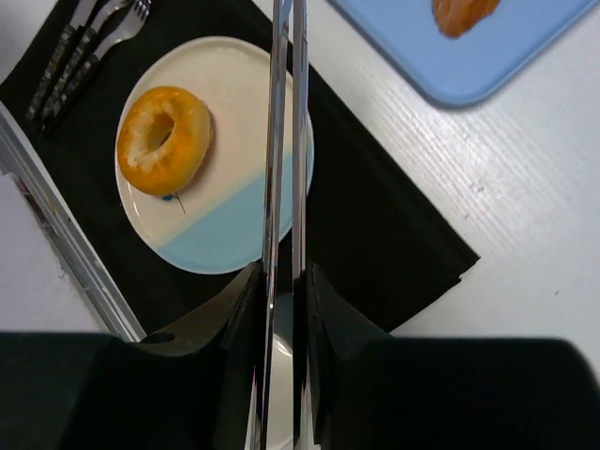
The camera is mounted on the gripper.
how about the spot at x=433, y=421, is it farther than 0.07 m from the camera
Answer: nope
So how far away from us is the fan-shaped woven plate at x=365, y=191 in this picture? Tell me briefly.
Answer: The camera can't see the fan-shaped woven plate from here.
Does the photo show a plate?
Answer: yep
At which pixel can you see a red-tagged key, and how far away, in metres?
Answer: I can't find the red-tagged key in this picture.
